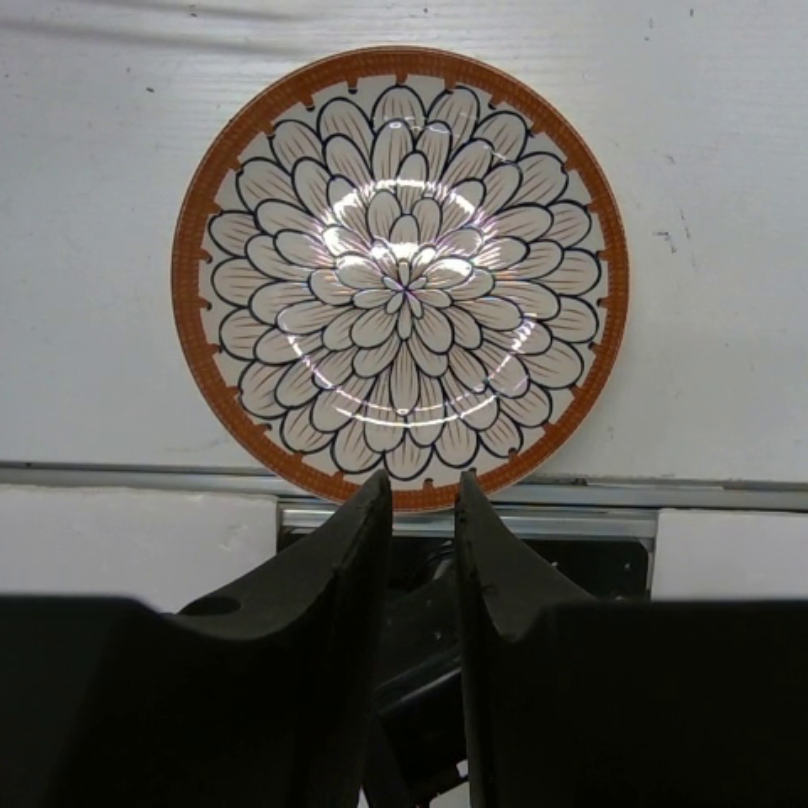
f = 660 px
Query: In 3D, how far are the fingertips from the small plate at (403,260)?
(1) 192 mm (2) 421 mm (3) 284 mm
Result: 1
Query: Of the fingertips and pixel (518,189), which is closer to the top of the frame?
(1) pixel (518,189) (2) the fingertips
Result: 1
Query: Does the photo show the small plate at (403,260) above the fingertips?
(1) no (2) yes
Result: 2
